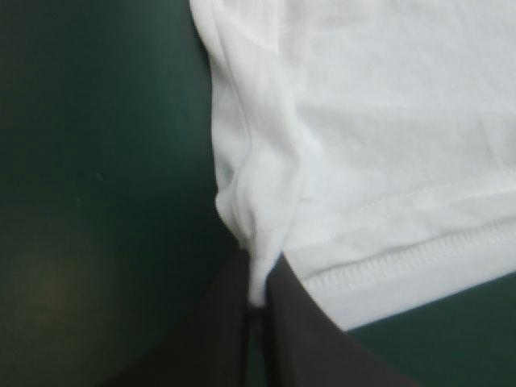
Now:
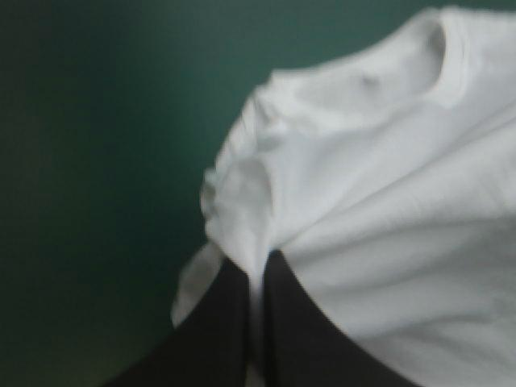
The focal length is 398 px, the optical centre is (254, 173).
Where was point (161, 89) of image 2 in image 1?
out of view
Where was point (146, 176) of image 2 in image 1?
out of view
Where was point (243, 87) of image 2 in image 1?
out of view
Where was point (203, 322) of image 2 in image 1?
on the gripper
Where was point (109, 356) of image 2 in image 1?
out of view
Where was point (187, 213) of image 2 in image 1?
out of view
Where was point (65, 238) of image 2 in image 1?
out of view
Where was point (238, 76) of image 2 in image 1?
out of view
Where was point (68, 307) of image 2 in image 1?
out of view
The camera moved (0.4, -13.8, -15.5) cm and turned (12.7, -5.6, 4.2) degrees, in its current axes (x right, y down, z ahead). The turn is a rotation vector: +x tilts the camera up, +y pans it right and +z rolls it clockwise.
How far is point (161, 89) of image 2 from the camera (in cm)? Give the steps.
Same point in image 1: out of view, so can't triangulate
Estimated depth: about 39.7 cm
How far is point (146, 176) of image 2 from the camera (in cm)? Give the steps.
Same point in image 1: out of view, so can't triangulate
Estimated depth: about 37.8 cm
